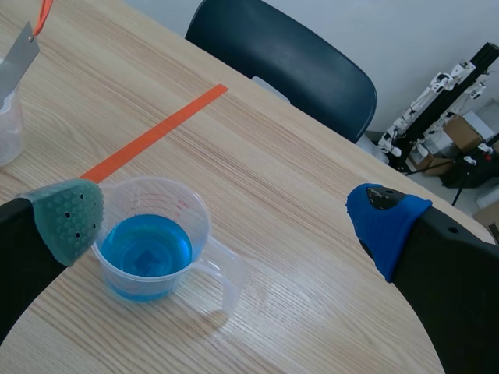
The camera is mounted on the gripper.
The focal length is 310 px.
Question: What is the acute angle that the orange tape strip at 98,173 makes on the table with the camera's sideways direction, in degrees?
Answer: 60

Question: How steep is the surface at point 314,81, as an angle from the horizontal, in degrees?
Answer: 62

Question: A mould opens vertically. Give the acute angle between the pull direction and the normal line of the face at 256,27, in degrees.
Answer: 51

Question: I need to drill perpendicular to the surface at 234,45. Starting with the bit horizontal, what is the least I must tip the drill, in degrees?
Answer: 6

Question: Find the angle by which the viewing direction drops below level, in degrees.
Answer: 48

